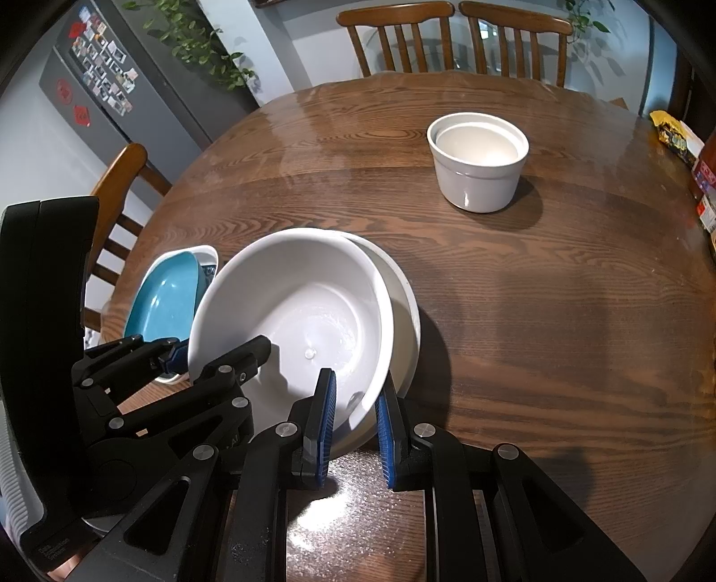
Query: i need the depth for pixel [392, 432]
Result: 77mm
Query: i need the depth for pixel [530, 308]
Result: 170mm
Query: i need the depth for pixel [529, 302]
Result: 172mm
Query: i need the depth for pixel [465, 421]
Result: 154mm
